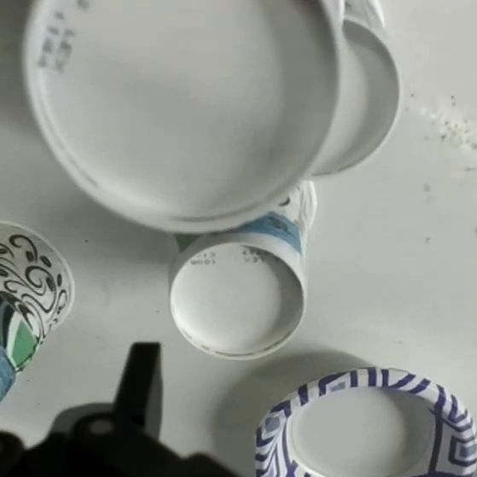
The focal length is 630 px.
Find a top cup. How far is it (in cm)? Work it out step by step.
Location: (183, 88)
Edges: (36, 116), (333, 116)
Apparent size = 333 − 36 = 297 px
Actual size ≈ 5.8 cm
Distance = focal length × actual size / apparent size = 630 × 5.8 / 297 = 12.3 cm
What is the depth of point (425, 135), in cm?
34.1
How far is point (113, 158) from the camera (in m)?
0.13
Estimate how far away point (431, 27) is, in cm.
31.3
